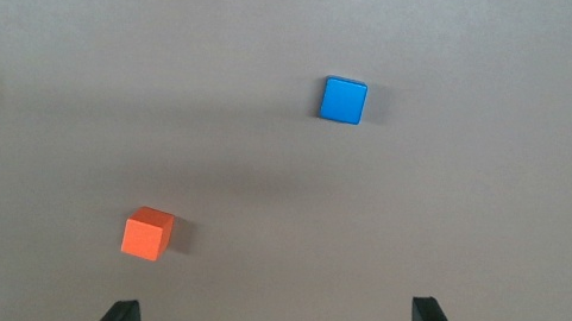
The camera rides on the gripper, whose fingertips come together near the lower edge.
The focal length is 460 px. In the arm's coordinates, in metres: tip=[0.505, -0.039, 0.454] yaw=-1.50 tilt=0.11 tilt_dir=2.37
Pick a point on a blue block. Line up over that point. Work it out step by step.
Blue block: at (345, 95)
Spot straight below the gripper: (324, 118)
Gap right in the image ≈ 0.026 m
Gap up in the image ≈ 0.034 m
Image right, in the arm's axes = (cos(yaw), sin(yaw)) = (cos(-1.50), sin(-1.50)) = (0.071, -0.997)
Image up, in the arm's axes = (-sin(yaw), cos(yaw)) = (0.997, 0.071)
Move = gap right × image right + gap up × image up = 0.026 × (0.071, -0.997) + 0.034 × (0.997, 0.071) = (0.036, -0.024) m
Target = tip + move = (0.505, -0.039) + (0.036, -0.024) = (0.541, -0.063) m
Length of the move = √(0.036² + (-0.024)²) = 0.043 m
Lined up before the move (within 0.02 m)? 0.043 ≥ 0.02, so no
